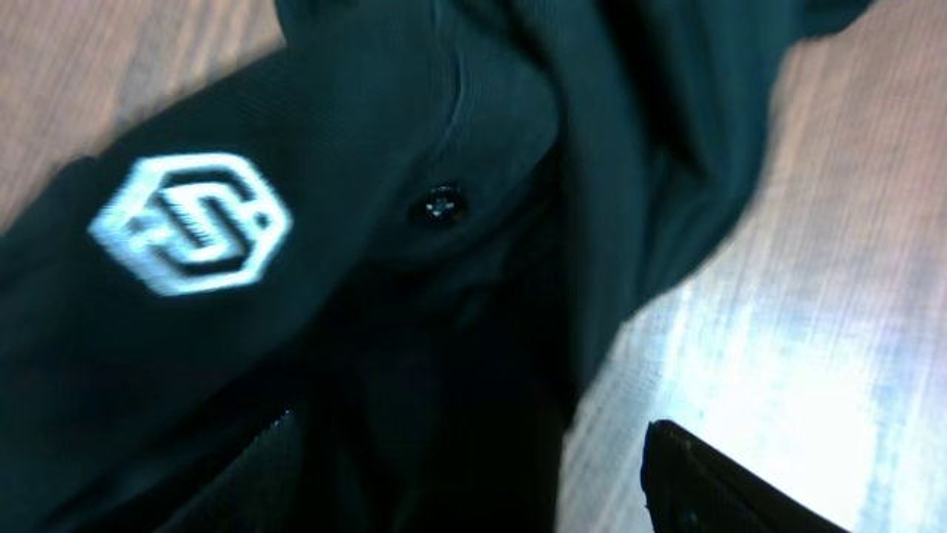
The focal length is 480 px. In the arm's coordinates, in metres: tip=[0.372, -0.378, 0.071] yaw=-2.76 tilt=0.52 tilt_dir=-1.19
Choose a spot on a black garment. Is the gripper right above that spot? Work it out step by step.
Black garment: pixel (412, 335)
Going straight down, the gripper lands at: (471, 382)
Error right in the picture ≈ -0.020 m
Error up in the picture ≈ 0.015 m
Picture right, in the arm's axes = (cos(yaw), sin(yaw)) = (cos(-2.76), sin(-2.76)) = (-0.928, -0.372)
Picture up, in the arm's axes = (-sin(yaw), cos(yaw)) = (0.372, -0.928)
Move = error right * picture right + error up * picture up = -0.020 * (-0.928, -0.372) + 0.015 * (0.372, -0.928) = (0.024, -0.006) m
New position = tip + move = (0.372, -0.378) + (0.024, -0.006) = (0.396, -0.384) m
Length of the move = sqrt(0.024^2 + (-0.006)^2) = 0.025 m
Lined up (within 0.02 m)? 0.025 >= 0.02, so no
